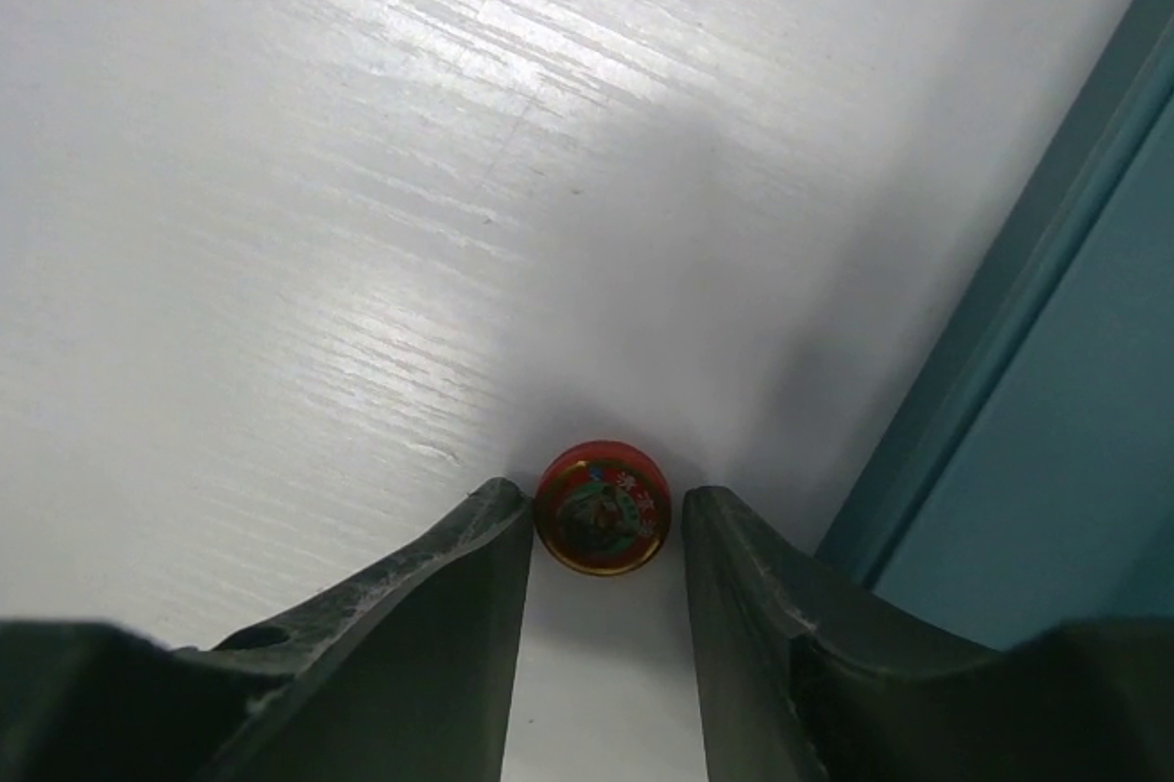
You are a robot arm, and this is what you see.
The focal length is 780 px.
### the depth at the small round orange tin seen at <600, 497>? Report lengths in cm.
~14 cm

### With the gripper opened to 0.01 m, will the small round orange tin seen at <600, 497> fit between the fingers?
no

